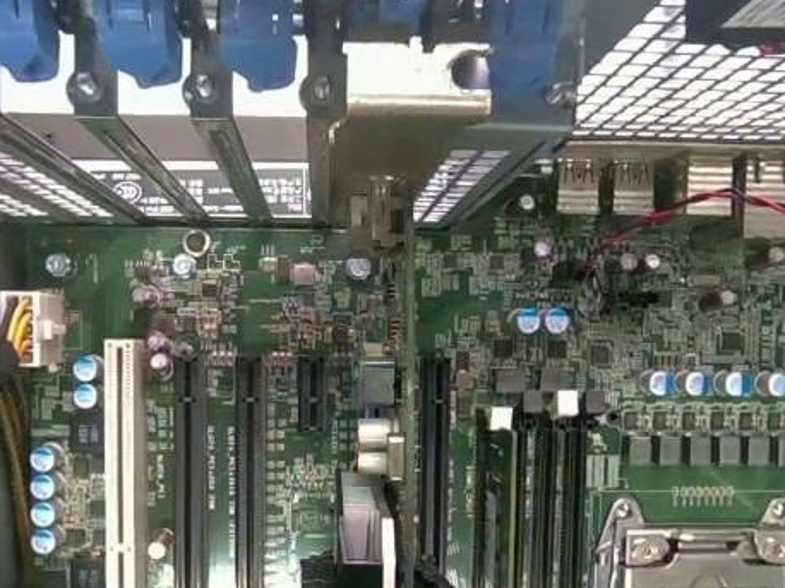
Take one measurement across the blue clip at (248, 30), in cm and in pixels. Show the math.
Actual size ≈ 1.2 cm
Edges: (218, 30), (293, 30)
Apparent size = 293 - 218 = 75 px
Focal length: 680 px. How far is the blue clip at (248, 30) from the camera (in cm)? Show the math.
Depth = focal length · actual size / apparent size = 680 · 1.2 / 75 = 10.9 cm
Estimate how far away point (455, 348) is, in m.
0.228
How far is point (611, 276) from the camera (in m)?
0.227
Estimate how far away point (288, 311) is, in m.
0.226
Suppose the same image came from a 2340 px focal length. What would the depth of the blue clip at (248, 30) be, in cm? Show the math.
Depth = focal length · actual size / apparent size = 2340 · 1.2 / 75 = 37.4 cm
